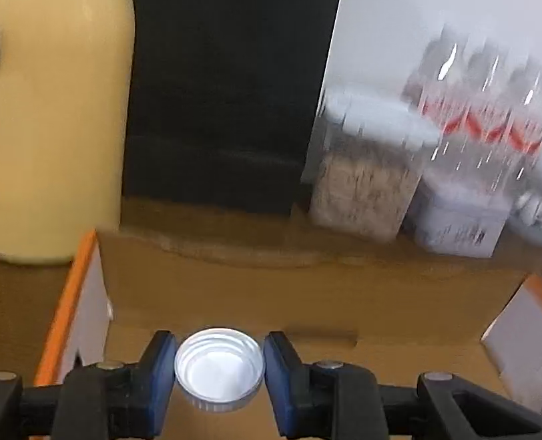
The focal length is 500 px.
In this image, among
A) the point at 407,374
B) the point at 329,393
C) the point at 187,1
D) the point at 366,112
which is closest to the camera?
the point at 329,393

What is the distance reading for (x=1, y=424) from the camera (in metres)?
0.073

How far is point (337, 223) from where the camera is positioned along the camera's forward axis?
50.6 centimetres

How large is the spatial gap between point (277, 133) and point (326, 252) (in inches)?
4.81

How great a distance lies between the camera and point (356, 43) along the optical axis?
550mm

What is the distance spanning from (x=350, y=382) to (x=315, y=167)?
1.449 ft

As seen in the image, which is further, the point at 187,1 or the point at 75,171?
the point at 187,1

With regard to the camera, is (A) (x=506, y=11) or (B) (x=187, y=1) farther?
(A) (x=506, y=11)

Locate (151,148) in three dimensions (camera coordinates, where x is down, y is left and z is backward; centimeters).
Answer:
(-7.0, 11.5, -47.0)

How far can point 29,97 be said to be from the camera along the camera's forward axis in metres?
0.297

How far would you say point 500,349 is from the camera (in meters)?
0.361

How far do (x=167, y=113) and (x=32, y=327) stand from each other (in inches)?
9.61

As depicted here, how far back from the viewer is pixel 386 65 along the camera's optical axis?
564 mm

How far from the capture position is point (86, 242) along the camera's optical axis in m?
0.272

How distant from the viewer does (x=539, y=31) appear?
0.549 meters

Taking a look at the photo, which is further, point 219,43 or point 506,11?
point 506,11

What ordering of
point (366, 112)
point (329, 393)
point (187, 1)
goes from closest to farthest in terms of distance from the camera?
1. point (329, 393)
2. point (187, 1)
3. point (366, 112)

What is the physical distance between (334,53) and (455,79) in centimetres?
15.0

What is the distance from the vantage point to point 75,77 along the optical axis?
0.309 m

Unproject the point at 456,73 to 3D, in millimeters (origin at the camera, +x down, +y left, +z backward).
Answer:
(-173, -225, -551)

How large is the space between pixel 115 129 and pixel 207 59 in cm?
12.4

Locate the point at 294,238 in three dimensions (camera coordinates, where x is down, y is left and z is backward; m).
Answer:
(0.018, -0.023, -0.483)

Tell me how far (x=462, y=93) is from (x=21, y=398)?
57.0 centimetres
